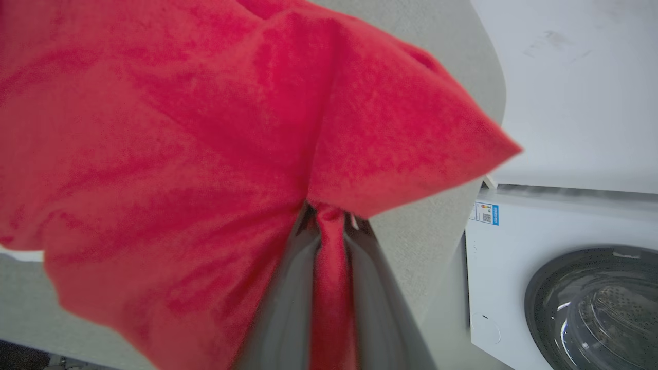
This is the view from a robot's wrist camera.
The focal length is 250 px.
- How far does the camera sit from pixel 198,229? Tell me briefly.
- Estimated at 4.9 inches.
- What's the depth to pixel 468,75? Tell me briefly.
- 10.2 inches.
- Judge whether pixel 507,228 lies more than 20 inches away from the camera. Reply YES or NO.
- YES
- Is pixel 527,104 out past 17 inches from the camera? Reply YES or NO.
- YES
